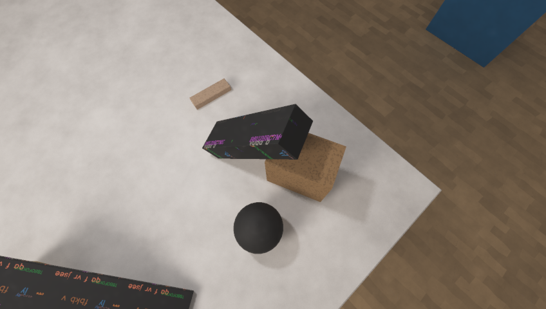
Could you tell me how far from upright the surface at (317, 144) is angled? 90 deg
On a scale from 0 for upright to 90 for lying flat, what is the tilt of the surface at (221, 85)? 89 deg
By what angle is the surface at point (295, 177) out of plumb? 1 deg
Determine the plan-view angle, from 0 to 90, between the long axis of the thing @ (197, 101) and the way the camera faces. 57 deg
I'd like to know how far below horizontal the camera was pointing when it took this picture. 69 deg
